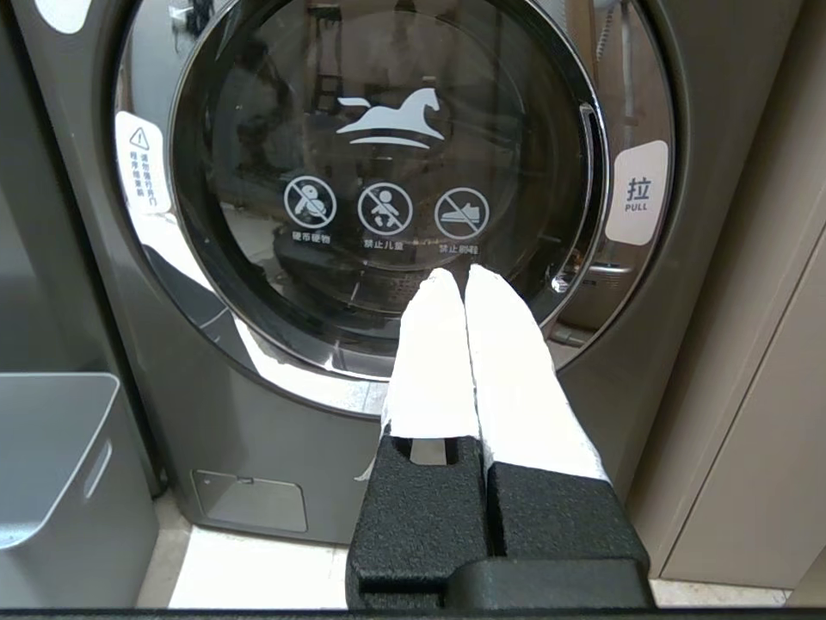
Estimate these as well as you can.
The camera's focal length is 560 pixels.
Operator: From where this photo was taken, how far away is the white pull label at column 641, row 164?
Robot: 503mm
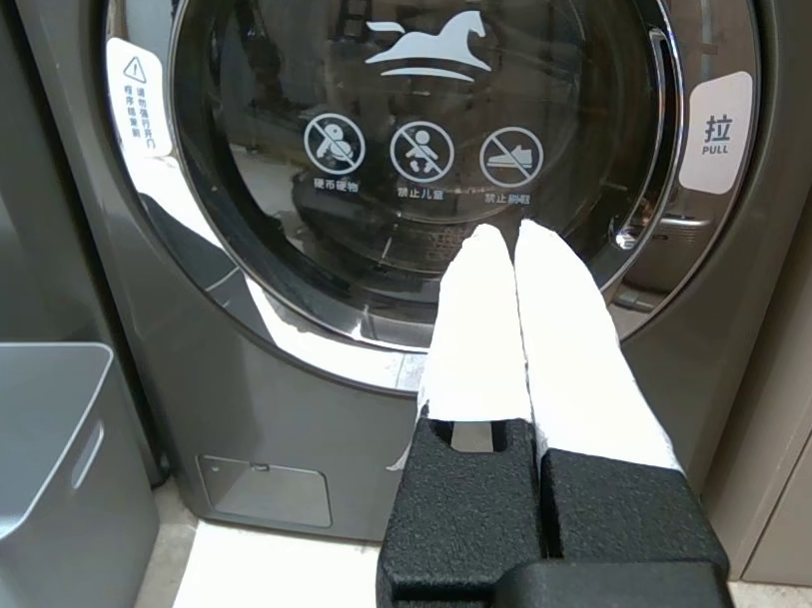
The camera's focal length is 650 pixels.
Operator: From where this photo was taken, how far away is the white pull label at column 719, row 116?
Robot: 506mm
